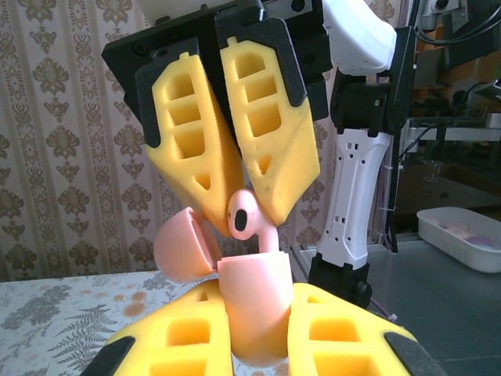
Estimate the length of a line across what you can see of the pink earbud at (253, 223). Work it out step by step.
Actual span ≈ 1.2 cm
Endpoints: (234, 236), (266, 215)
Span in the image = √((266 - 234)² + (236 - 215)²) = 38 px
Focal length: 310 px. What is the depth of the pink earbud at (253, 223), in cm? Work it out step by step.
Distance from the camera = focal length × actual span / span in the image = 310 × 1.2 / 38 = 9.8 cm
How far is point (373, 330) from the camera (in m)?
0.064
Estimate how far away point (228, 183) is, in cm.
9.8
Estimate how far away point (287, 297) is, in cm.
7.7
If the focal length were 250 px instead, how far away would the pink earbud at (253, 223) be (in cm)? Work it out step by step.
Distance from the camera = focal length × actual span / span in the image = 250 × 1.2 / 38 = 7.9 cm
